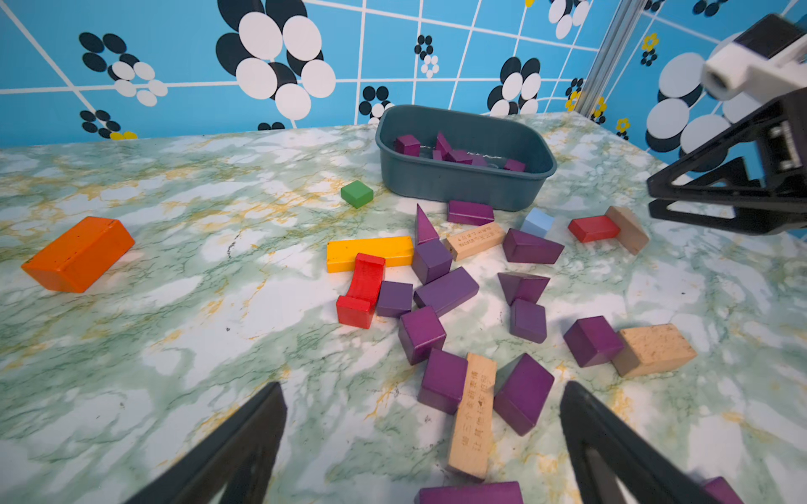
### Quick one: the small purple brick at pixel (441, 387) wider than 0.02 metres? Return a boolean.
True

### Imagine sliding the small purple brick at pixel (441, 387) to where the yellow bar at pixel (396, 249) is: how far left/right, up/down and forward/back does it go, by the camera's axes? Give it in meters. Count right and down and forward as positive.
-0.039, -0.088, +0.104

